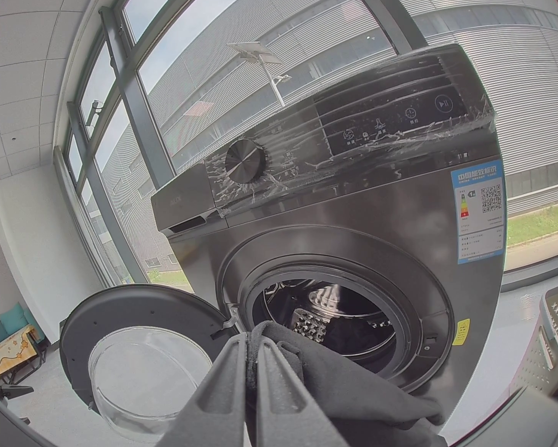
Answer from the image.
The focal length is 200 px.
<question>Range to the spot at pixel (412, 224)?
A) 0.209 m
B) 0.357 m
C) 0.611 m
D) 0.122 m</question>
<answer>A</answer>
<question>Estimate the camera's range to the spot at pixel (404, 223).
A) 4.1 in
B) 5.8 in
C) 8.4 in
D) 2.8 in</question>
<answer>C</answer>
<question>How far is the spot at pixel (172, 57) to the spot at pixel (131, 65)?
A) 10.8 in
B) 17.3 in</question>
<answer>B</answer>
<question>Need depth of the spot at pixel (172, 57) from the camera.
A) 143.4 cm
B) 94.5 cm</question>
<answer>B</answer>
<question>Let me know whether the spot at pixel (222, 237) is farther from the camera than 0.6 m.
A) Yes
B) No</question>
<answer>B</answer>
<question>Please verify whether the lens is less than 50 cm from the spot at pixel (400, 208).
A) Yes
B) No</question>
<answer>A</answer>
